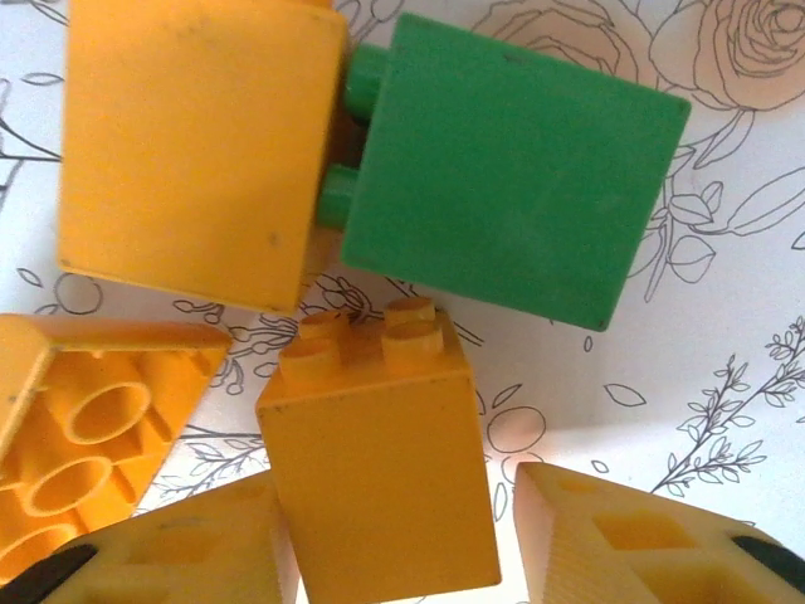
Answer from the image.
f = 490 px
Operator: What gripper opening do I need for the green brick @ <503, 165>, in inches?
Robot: 1.5 inches
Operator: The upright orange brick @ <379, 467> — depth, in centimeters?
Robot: 7.2 centimeters
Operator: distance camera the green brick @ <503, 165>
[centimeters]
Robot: 6.2 centimeters
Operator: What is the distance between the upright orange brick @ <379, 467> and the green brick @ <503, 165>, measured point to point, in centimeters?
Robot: 4.6 centimeters
